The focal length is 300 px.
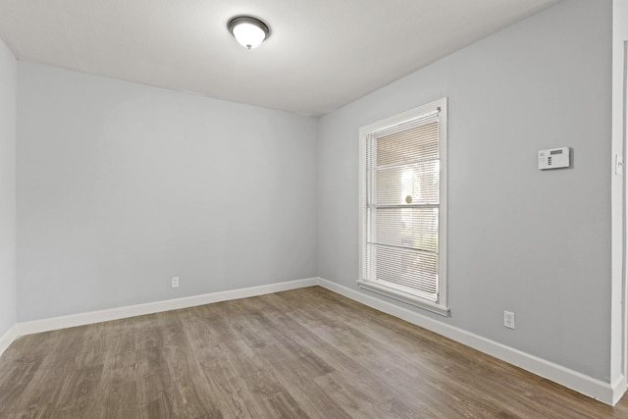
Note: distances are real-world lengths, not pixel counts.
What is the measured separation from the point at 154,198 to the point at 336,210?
2.44m

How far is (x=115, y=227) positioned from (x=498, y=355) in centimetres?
404

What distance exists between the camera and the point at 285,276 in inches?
183

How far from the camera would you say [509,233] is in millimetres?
2453

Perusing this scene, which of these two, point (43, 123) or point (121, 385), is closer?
point (121, 385)

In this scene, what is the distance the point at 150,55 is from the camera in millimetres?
2920

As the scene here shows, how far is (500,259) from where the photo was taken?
251 centimetres

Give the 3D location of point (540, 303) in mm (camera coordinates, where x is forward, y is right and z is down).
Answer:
(2262, 1695, 706)

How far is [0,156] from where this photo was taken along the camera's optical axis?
2.63m

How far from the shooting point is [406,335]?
9.76ft

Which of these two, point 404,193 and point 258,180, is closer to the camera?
point 404,193

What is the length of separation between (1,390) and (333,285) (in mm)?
3494

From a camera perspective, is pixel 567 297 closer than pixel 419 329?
Yes

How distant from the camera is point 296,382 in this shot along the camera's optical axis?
7.18 feet

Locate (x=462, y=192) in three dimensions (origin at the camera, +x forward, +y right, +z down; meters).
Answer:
(2.82, 1.39, -0.16)

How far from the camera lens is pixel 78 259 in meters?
3.26

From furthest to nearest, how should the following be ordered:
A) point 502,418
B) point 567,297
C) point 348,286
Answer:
point 348,286, point 567,297, point 502,418

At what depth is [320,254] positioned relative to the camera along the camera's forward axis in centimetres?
491

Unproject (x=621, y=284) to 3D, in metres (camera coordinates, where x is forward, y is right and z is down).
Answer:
(2.02, 2.06, 0.50)

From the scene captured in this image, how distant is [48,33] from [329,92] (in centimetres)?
280

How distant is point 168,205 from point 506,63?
12.5ft

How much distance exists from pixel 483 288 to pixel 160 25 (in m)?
3.48

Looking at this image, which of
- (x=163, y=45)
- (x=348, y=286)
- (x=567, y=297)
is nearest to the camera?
(x=567, y=297)
